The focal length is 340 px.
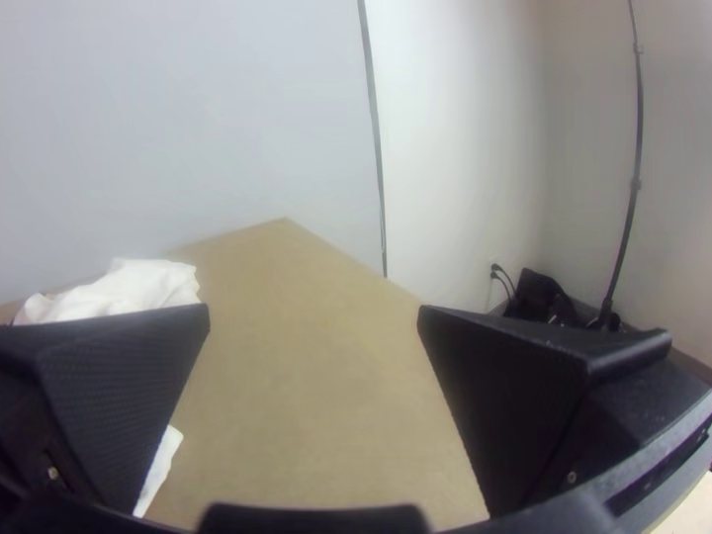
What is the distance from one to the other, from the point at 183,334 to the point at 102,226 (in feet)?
1.99

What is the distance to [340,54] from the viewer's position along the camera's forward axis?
0.65 meters

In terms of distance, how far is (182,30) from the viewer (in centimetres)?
45.3

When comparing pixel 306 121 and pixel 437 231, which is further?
pixel 437 231

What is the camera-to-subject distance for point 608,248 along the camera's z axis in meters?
1.19

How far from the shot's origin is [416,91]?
2.634ft

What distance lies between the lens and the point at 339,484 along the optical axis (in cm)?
17.7

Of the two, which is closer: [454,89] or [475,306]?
[454,89]

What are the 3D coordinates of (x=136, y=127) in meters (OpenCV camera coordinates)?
(-0.394, -0.247, 0.483)

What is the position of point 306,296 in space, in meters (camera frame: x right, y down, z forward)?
(-0.054, 0.032, 0.366)

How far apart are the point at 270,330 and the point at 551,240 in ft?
5.08

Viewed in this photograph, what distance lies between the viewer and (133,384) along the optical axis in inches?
2.41

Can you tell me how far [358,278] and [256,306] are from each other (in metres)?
0.12

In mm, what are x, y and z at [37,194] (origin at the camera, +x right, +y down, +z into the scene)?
(-579, -113, 404)

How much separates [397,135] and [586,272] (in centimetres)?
116.9

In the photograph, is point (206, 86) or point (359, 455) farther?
point (206, 86)

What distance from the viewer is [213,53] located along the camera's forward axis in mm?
507

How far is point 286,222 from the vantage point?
563mm

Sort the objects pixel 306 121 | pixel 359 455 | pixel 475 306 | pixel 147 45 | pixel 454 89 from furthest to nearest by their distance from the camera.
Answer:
pixel 475 306 > pixel 454 89 > pixel 306 121 > pixel 147 45 > pixel 359 455

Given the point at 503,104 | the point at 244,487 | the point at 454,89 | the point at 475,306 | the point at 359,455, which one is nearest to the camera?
the point at 244,487

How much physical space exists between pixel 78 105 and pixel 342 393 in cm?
62.4

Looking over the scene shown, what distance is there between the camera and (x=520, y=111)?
1.10 meters

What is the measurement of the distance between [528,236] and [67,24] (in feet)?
5.75
